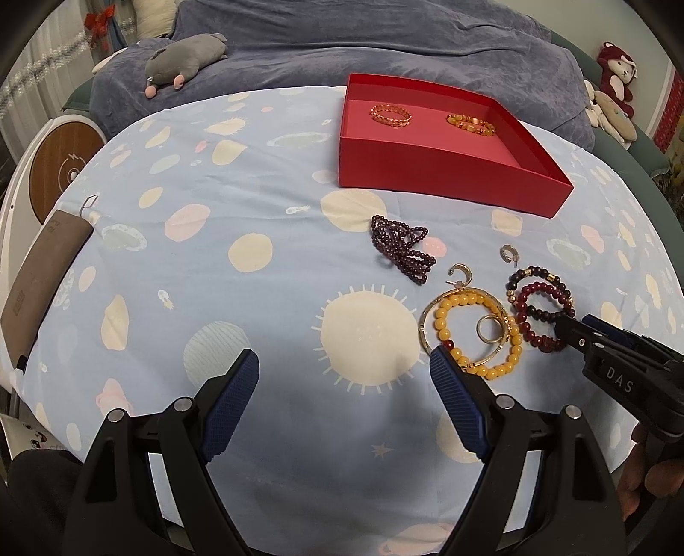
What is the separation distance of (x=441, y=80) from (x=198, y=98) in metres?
0.85

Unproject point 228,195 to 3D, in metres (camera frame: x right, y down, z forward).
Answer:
(-0.106, -0.076, 0.219)

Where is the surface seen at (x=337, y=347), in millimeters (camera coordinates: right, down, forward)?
(-3, 41, 152)

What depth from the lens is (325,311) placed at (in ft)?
0.54

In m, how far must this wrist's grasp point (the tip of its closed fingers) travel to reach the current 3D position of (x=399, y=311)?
0.05

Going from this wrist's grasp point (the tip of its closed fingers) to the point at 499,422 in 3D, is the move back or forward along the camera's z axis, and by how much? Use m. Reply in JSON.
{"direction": "back", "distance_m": 0.066}

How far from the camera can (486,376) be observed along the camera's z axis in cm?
14.0

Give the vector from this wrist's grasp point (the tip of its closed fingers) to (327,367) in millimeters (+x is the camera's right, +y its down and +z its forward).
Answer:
(-9, 17, 15)

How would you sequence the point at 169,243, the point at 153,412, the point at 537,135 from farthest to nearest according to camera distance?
1. the point at 537,135
2. the point at 169,243
3. the point at 153,412

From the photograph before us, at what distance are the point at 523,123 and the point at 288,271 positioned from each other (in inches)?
22.33

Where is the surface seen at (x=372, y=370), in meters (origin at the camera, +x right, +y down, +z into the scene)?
(0.017, 0.053, 0.145)

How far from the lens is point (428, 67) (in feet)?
2.21

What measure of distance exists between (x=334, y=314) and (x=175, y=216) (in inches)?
7.03

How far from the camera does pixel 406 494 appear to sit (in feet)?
0.34

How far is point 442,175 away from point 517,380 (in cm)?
17.1

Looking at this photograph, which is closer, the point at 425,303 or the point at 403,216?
the point at 425,303

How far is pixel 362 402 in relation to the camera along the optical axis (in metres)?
0.14

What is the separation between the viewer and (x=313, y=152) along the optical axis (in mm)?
257

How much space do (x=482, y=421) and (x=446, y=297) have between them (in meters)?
0.11

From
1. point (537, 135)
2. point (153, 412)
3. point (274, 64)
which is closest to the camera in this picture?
point (153, 412)

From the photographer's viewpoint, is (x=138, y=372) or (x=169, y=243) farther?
(x=169, y=243)

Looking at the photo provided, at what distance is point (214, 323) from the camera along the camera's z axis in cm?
15.6

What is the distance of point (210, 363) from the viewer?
14.2cm

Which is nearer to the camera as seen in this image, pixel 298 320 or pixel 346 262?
pixel 298 320

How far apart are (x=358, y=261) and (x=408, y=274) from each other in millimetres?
37

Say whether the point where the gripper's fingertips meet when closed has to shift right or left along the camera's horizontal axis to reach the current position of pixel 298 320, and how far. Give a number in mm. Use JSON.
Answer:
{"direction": "left", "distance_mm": 27}

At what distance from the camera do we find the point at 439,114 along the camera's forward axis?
13.18 inches
